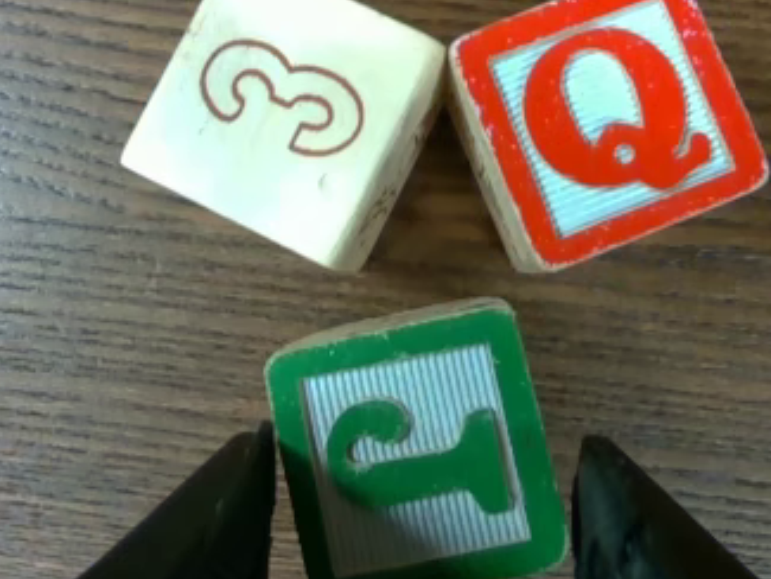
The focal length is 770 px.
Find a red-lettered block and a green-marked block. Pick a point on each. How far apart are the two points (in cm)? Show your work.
Red-lettered block: pixel (608, 134), depth ~ 9.0 cm
Green-marked block: pixel (409, 418), depth ~ 8.7 cm
Gap in the image plane ~ 4.0 cm
Depth gap = 9.0 - 8.7 = 0.3 cm
Straight-line distance = sqrt(gap in the image plane**2 + depth gap**2) = sqrt(4.0**2 + 0.3**2) = 4.0 cm
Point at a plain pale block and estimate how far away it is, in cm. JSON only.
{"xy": [292, 107], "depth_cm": 9.1}
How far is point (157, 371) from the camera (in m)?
0.12
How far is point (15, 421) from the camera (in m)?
0.12
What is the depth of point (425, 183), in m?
0.12
